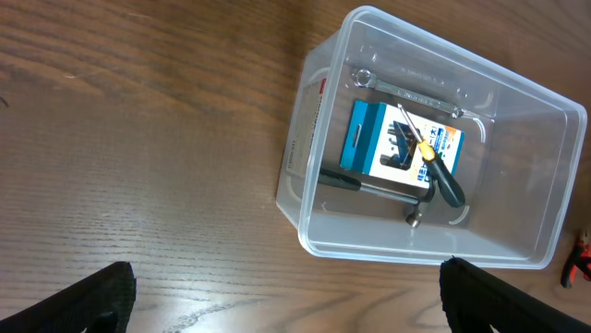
With respect to the fingers, the black-handled screwdriver located at column 452, row 193 is located on the right.
The gripper-frame move from the fingertips to the silvery wrench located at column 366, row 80 is 7.5 centimetres right, 1.3 centimetres up and 26.8 centimetres forward.
Ignoring sideways offset, the container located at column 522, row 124 is ahead of the fingertips along the approach axis by 29.0 centimetres.
To reach the container, the hand has to go right.
To be level with the black-handled screwdriver located at column 452, row 193, the gripper must still advance 22.4 centimetres.
